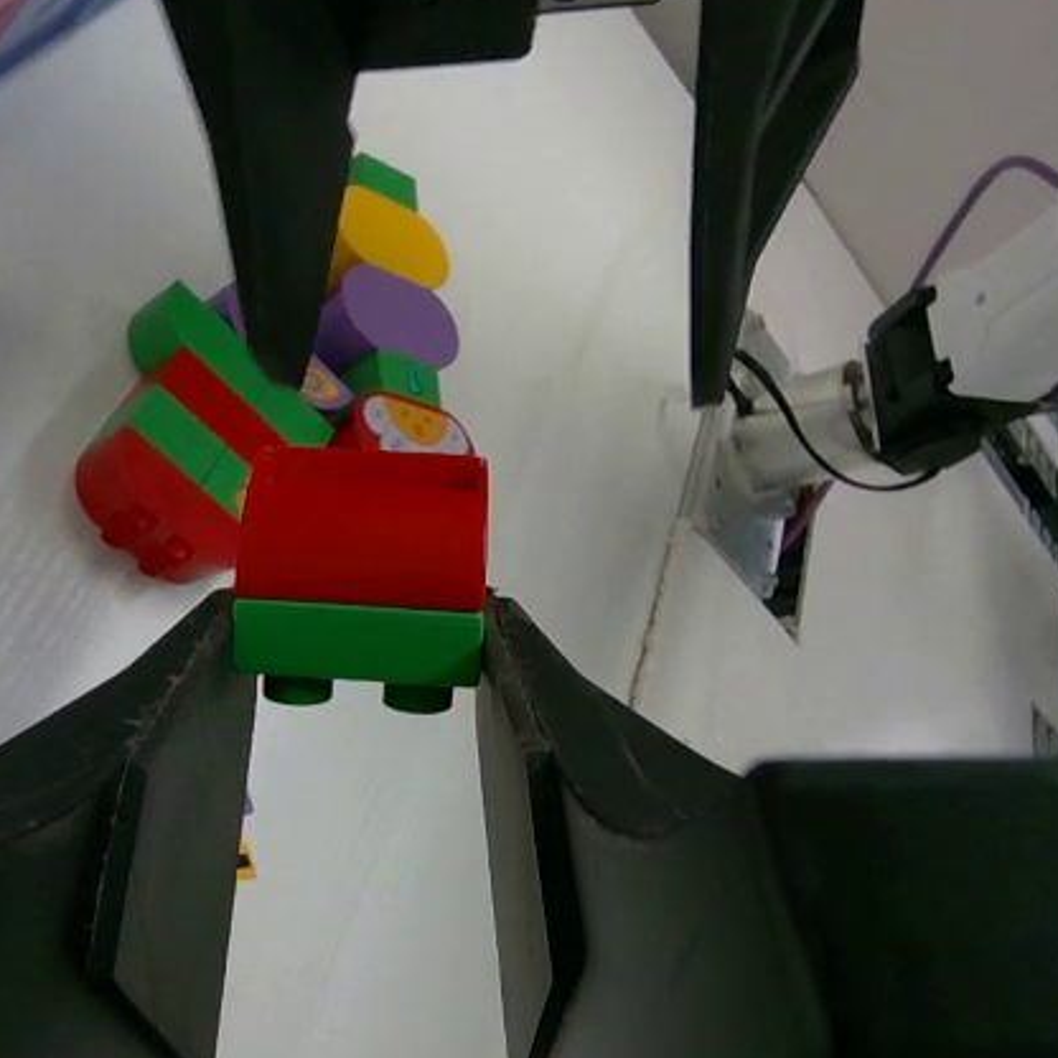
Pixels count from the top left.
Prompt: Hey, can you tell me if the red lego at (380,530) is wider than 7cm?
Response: no

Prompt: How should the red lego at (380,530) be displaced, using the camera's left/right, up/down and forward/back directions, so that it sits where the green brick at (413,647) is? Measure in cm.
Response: right by 0.4cm, then down by 1.5cm, then back by 0.2cm

